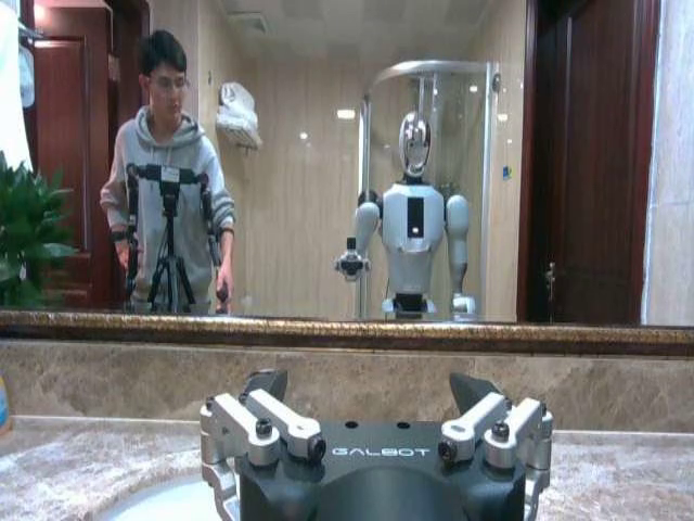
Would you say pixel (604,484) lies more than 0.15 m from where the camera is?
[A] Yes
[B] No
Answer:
A
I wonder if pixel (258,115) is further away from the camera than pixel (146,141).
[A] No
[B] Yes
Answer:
B
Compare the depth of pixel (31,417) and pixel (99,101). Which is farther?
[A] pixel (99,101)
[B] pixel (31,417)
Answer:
A
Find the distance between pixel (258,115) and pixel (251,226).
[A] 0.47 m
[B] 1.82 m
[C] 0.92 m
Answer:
A
